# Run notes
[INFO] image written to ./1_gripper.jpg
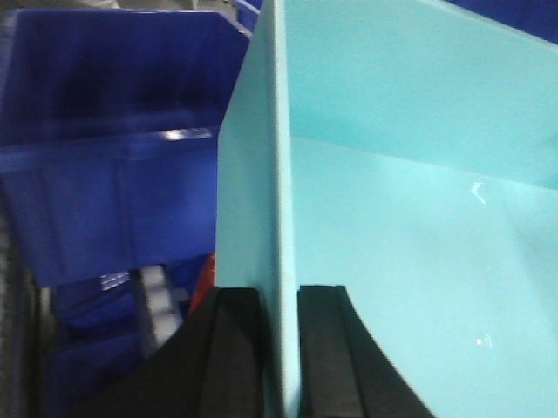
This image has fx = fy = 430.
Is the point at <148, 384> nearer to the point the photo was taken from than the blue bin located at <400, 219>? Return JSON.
{"estimate": true}
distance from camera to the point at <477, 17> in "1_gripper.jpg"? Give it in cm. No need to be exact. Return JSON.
{"estimate_cm": 23}
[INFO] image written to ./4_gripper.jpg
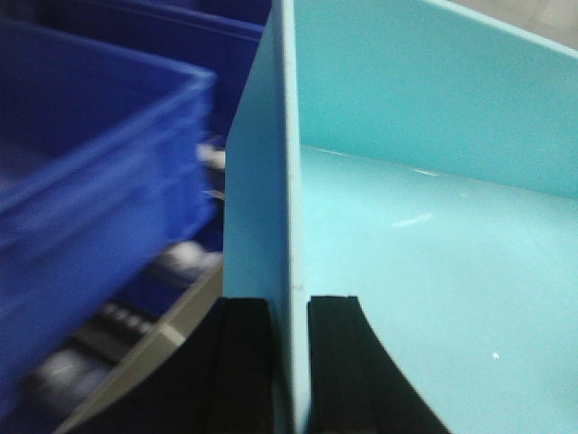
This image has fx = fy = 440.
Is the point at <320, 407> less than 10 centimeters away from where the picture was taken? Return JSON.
{"estimate": true}
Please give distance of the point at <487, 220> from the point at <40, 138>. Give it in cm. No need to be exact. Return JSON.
{"estimate_cm": 53}
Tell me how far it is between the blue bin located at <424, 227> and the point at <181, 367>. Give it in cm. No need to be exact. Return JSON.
{"estimate_cm": 20}
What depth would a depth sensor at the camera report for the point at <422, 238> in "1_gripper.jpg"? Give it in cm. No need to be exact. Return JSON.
{"estimate_cm": 25}
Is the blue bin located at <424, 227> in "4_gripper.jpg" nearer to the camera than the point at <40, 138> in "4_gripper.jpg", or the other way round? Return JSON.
{"estimate": "blue bin located at <424, 227> in \"4_gripper.jpg\""}
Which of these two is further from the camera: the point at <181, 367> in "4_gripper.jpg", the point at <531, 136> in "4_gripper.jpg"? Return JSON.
{"estimate": "point at <531, 136> in \"4_gripper.jpg\""}
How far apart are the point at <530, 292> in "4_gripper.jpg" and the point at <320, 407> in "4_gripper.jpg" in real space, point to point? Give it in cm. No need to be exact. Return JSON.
{"estimate_cm": 23}
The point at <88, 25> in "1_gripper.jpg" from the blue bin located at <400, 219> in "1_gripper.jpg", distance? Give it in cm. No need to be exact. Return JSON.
{"estimate_cm": 65}
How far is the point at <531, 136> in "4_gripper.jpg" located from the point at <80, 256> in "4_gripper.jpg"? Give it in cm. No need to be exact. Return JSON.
{"estimate_cm": 32}
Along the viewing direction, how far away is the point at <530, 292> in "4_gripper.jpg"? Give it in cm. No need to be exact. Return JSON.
{"estimate_cm": 25}
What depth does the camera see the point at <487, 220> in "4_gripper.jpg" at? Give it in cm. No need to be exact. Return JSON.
{"estimate_cm": 27}
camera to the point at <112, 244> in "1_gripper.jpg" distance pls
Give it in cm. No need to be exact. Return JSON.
{"estimate_cm": 46}
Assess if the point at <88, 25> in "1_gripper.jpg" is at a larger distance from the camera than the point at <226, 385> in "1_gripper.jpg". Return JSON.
{"estimate": true}
